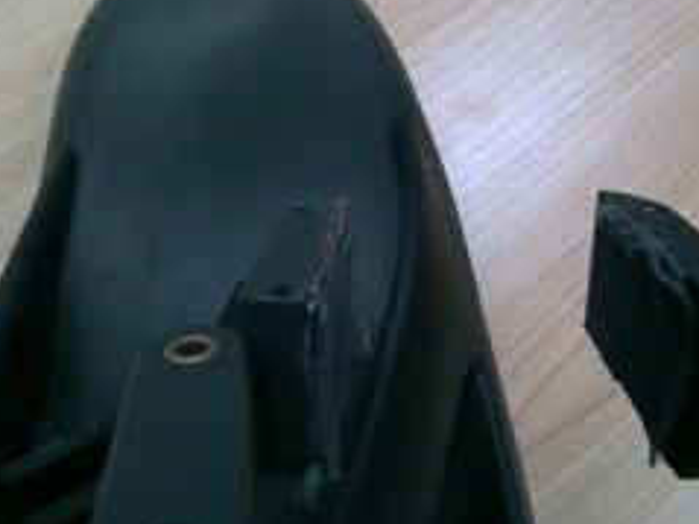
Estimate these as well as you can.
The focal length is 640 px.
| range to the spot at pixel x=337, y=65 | 15.9 cm |
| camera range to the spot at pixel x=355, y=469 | 8.8 cm |
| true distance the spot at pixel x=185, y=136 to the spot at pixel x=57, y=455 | 9.3 cm |
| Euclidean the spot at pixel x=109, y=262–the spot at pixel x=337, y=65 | 7.2 cm |
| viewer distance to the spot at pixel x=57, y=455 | 7.1 cm |
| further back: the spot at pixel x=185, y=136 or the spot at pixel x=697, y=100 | the spot at pixel x=697, y=100 |
